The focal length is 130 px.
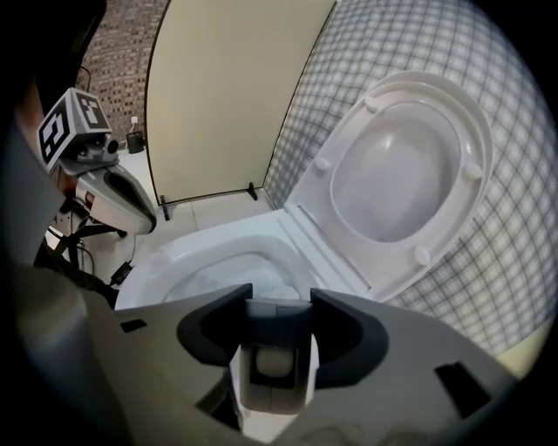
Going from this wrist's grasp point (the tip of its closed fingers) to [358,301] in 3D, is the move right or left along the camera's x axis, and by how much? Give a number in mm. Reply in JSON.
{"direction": "right", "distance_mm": 55}

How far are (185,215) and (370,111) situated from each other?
101.7 cm

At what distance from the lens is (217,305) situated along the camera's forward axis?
65mm

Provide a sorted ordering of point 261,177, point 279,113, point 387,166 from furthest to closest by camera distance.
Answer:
point 261,177, point 279,113, point 387,166

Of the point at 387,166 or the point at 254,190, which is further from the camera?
the point at 254,190

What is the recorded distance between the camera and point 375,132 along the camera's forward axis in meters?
0.24

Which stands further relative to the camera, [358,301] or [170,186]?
[170,186]

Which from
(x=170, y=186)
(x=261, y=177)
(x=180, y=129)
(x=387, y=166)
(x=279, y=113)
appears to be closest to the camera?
(x=387, y=166)

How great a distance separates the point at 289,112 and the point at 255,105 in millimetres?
255

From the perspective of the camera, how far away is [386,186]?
0.841 feet

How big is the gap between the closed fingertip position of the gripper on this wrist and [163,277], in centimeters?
24.6

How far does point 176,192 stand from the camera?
0.74 metres

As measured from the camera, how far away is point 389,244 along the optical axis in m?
0.22

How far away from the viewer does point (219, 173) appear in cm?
86.1

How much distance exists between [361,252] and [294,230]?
0.18 m

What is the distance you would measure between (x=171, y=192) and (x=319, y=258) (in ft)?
3.13

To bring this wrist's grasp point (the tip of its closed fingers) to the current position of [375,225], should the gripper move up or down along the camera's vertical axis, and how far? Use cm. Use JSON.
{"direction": "up", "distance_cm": 4.3}

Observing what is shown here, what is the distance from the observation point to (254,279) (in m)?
0.41

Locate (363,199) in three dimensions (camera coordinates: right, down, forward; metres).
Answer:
(0.210, -0.056, 0.299)

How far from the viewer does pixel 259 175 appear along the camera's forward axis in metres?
1.09

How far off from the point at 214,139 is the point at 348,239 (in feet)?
2.85

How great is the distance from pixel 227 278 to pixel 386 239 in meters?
0.45

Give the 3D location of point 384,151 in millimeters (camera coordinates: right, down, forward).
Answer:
(251, -169, 244)

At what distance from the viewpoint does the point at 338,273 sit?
0.958ft

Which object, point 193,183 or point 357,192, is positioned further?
point 193,183

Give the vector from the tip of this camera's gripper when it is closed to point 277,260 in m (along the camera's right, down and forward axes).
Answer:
(-0.001, 0.065, 0.281)

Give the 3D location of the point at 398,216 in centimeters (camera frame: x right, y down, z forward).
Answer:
(27.1, -1.1, 24.3)
